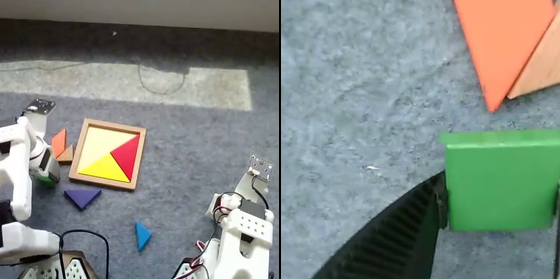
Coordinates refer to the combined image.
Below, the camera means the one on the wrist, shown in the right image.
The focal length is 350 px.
### How wide is the green square seen at column 504, row 177 from the gripper's point of view in centimetres?
about 3.8cm

### Say the depth of the green square seen at column 504, row 177. Report lengths in centimetres.
about 11.8cm

